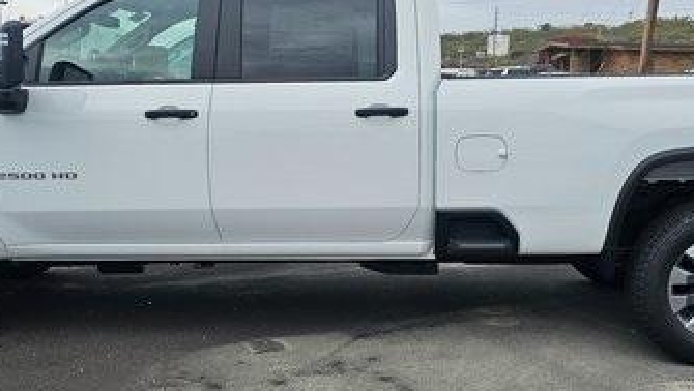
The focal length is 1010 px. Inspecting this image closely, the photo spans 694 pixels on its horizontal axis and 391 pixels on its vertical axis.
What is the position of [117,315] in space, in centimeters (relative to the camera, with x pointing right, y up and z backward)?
(-141, -74, -617)

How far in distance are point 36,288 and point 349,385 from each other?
3003mm

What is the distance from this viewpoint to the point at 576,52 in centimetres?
4868

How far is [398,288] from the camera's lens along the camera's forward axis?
6.96 metres

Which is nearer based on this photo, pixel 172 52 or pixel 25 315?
pixel 172 52

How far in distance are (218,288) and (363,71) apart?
232 centimetres

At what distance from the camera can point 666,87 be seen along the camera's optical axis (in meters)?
5.06

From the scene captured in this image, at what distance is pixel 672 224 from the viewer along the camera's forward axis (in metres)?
5.19

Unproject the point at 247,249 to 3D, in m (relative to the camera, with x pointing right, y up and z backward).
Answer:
(-0.52, -0.28, -5.30)

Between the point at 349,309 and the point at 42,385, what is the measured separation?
6.92 feet

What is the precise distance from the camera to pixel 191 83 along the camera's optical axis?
204 inches

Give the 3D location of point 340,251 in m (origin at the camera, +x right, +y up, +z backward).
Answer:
(-0.03, -0.29, -5.29)

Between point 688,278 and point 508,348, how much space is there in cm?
102

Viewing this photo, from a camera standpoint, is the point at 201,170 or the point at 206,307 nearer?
the point at 201,170

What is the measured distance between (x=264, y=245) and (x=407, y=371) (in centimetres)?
100

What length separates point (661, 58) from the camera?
4958cm

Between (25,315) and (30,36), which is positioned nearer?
(30,36)

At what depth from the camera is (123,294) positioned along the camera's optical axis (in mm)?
6733

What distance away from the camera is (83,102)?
16.9ft

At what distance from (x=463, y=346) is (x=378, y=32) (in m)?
1.77

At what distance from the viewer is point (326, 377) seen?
16.3ft
